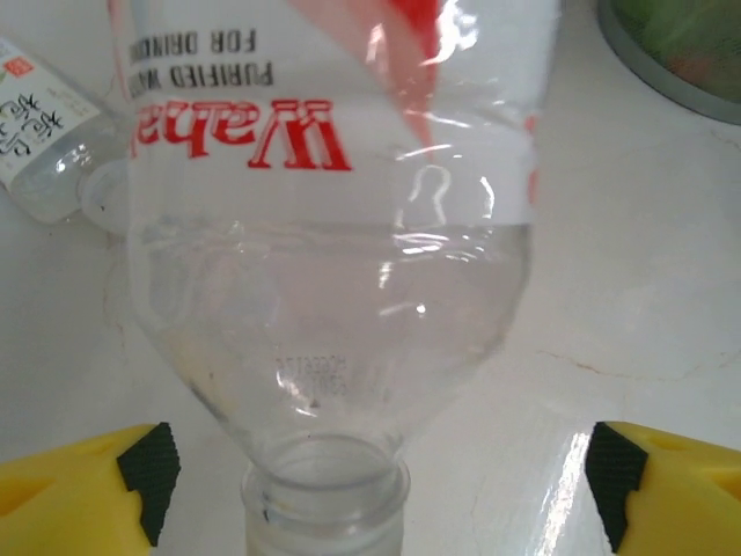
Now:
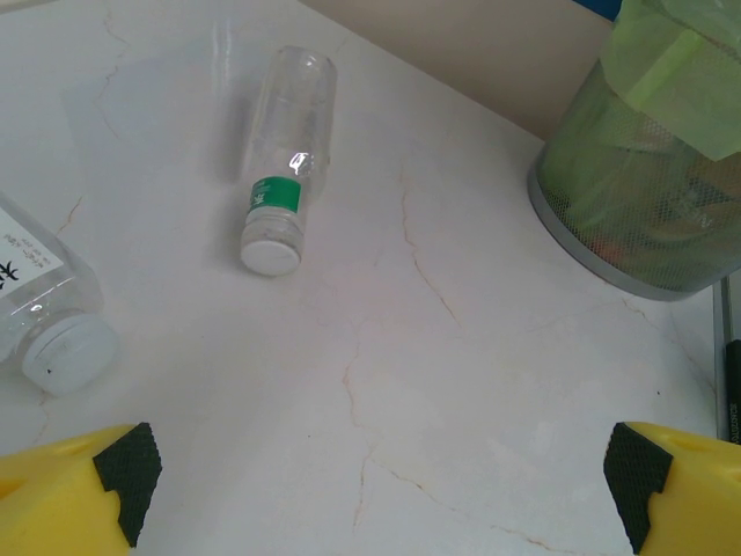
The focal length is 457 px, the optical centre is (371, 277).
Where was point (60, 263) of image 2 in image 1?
[98, 112]
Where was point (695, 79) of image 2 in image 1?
out of view
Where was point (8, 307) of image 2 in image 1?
[54, 156]
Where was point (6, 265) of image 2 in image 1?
[51, 115]
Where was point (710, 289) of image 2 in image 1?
out of view
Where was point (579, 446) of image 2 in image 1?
[641, 279]
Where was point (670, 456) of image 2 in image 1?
on the gripper
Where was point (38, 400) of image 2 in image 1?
[104, 243]
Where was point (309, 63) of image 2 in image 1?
out of view
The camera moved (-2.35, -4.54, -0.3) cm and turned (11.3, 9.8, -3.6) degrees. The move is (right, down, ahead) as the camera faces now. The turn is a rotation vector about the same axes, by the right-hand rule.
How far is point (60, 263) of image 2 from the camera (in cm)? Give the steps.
In image 1: (98, 112)
Lens distortion: small
Without the rotation = (98, 112) rotated by (-11.3, -9.8, 3.6) degrees = (9, 175)
Shift in y = 175 - 263 = -88 px
Pixels from centre = 175 - 277 = -102 px
Depth = (focal length * move down - pixels from centre * move ahead) / shift = (457 * (-4.54) - (-102) * (-0.3)) / (-88) = (-2074.78 - 30.6) / (-88) = -2105.38 / (-88) = 23.9 cm
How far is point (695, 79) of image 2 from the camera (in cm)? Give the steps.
In image 1: out of view, so can't triangulate
Depth ~ 29.4 cm
